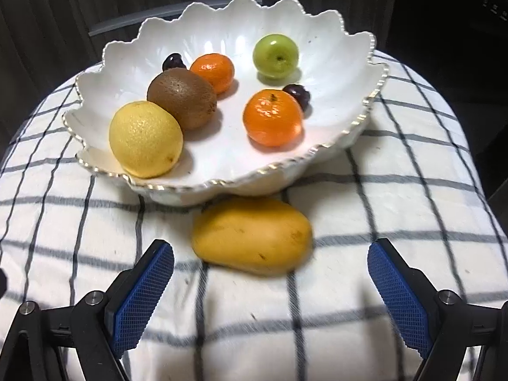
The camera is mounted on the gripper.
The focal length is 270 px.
Which way, right or left, should the view swing so the shot moves off the lemon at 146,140 and onto the small dark fruit at 296,91? Answer in JSON.
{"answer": "right"}
Suppose the image is cut down the middle and the two halves trade places. Would the part of the scalloped bowl at 342,75 then sit in the left-hand half? Answer in JSON.
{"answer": "yes"}
If a cursor that belongs on the lemon sat on the small dark fruit at 296,91 instead, which way would it be off, right or left? Answer in JSON.
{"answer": "right"}
Hit the scalloped bowl at 342,75 sideways toward the nearest side edge of the frame. Which way is that, left or right? Answer in JSON.
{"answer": "right"}
Using a camera frame where z increases straight out from the lens, is the z value of the mango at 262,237 larger than that of the small dark fruit at 296,91? Answer in JSON.
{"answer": "no"}
